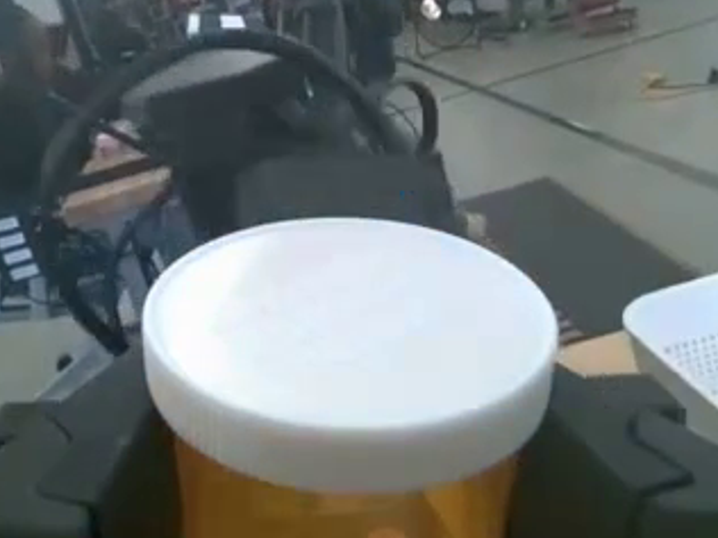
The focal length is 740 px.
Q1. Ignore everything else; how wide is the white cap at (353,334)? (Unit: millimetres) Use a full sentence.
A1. The breadth of the white cap at (353,334) is about 38 millimetres.

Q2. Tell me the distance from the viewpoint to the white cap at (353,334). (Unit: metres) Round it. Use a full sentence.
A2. The white cap at (353,334) sits 0.07 metres from the camera.

